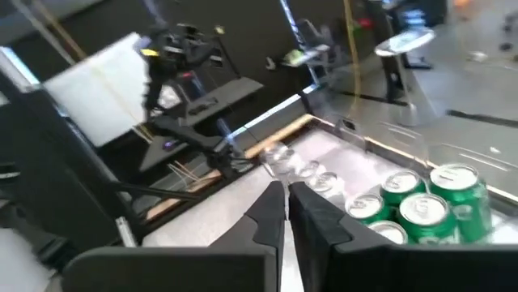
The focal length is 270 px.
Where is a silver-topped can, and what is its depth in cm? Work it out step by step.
Pixel: (387, 228)
Edges: (375, 222), (408, 240)
Size in the image = √((408 - 375)² + (240 - 222)²) = 38 px
Physical size ≈ 4.5 cm
Distance = focal length · physical size / size in the image = 270 · 4.5 / 38 = 32.0 cm
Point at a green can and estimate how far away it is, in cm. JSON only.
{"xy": [457, 185], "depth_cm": 34.6}
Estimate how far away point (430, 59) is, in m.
3.075
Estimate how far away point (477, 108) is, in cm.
203.1
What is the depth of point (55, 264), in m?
0.822
